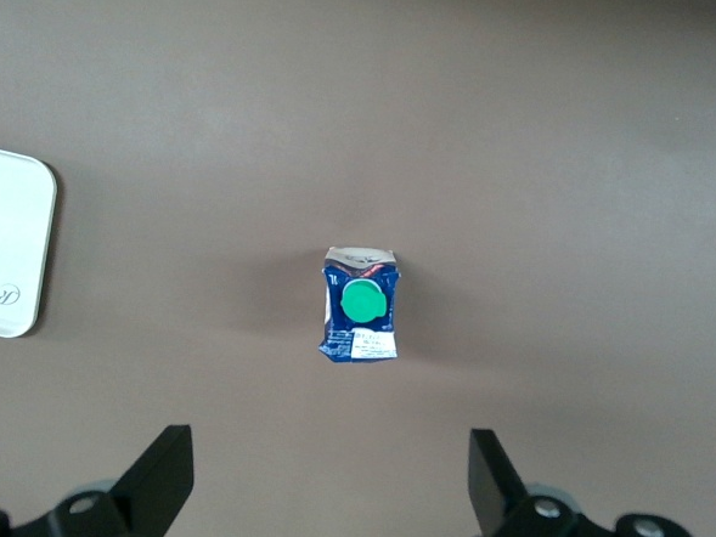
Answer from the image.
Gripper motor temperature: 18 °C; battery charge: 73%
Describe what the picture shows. A small blue and white packet with a green round spot sits on a plain greyish surface between two dark gripper fingers, with part of a white rounded object at the left edge.
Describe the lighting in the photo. Soft and diffuse, with faint shadows.
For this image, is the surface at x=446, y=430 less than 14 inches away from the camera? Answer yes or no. No
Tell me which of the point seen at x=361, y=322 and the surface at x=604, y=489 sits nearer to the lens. point seen at x=361, y=322
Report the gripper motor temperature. The gripper motor temperature is 18 °C.
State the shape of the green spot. Round, like a circle.
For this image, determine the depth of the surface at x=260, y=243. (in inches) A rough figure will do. 22
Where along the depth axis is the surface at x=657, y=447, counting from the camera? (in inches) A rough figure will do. 23
